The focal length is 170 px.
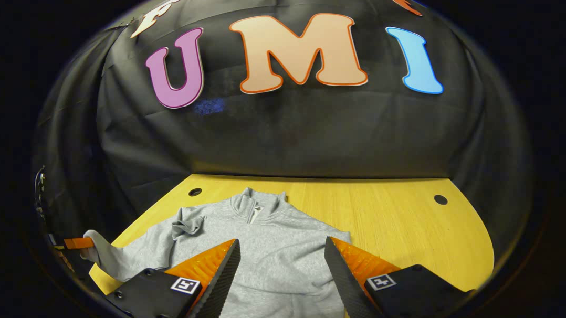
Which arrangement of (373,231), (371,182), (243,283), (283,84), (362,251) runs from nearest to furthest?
(362,251) → (243,283) → (373,231) → (283,84) → (371,182)

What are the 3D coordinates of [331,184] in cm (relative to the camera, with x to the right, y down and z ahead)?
(15.9, 9.3, 52.9)

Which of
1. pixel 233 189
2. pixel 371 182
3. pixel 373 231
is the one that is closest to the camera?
pixel 373 231

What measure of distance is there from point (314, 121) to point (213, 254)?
456 mm

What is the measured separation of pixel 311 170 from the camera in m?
0.557

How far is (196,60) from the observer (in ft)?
1.313

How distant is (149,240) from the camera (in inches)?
11.08

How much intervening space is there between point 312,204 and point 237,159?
0.319m

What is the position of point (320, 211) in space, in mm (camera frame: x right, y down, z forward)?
(99, 156, 414)

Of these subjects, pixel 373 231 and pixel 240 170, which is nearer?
pixel 373 231

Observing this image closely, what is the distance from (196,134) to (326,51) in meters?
0.529

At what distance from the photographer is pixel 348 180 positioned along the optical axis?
53.6 centimetres

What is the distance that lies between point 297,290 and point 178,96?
68.1 centimetres

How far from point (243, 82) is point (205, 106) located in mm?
162

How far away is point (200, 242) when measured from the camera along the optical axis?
0.334 m

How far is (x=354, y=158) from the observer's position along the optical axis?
1.647 feet

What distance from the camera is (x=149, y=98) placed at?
0.451 meters

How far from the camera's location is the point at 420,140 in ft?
1.372

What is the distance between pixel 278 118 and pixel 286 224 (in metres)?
0.340

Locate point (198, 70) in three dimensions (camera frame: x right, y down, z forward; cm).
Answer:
(-26.9, -33.2, 42.1)

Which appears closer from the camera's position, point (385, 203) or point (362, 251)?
point (362, 251)

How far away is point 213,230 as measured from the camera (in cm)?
37.7

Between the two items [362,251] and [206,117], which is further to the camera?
[206,117]
